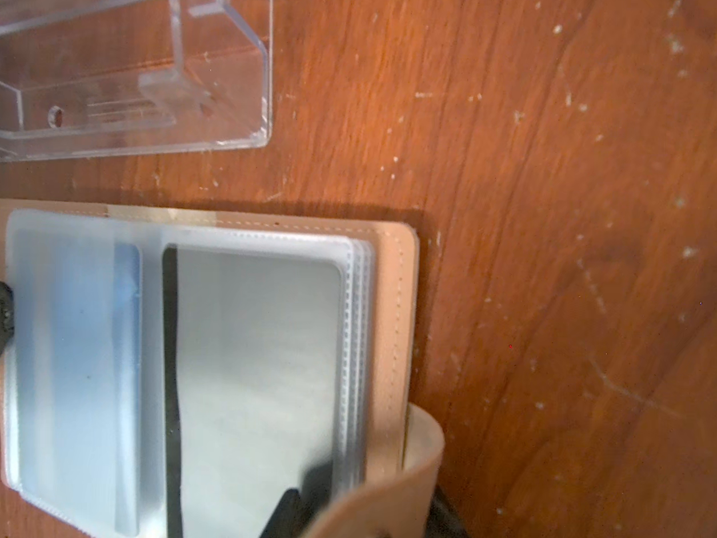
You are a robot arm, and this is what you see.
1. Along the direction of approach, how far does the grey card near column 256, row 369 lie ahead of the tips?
About 0.7 inches along the axis.
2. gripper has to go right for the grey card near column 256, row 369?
no
